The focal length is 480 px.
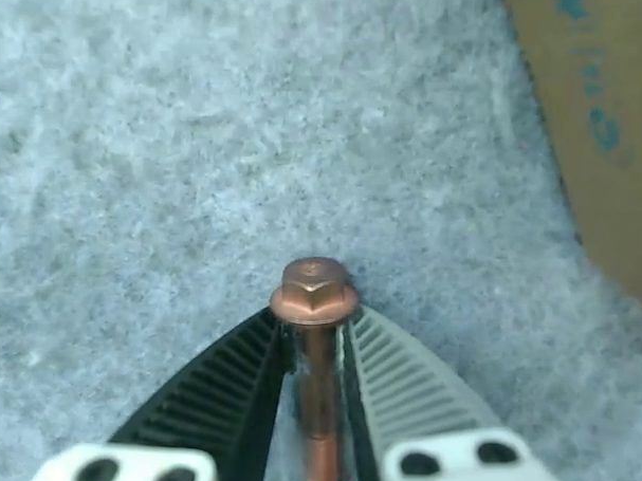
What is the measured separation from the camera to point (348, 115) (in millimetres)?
106

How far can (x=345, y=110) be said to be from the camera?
0.105 m

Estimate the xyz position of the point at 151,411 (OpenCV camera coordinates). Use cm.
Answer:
(-3.1, 3.1, 8.8)

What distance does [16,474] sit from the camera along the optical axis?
14.1 cm

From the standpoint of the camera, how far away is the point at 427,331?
122mm

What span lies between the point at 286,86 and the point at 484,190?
0.051 metres

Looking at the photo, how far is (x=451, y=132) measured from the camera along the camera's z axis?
106mm

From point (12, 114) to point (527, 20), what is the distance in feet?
0.364

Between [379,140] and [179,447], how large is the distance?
73mm

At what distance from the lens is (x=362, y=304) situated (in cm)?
11.7

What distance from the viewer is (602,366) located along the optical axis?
12.3 cm

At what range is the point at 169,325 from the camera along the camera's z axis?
12.4cm

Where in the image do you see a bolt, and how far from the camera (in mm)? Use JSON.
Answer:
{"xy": [313, 294], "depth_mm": 106}

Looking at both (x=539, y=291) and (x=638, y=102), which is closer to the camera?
(x=638, y=102)

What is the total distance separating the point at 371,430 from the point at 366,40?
7.7cm

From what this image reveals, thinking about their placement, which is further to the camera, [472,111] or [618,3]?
[472,111]

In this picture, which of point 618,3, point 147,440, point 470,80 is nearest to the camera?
point 618,3

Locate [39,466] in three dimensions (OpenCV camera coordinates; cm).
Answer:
(-8.3, 6.6, 14.0)
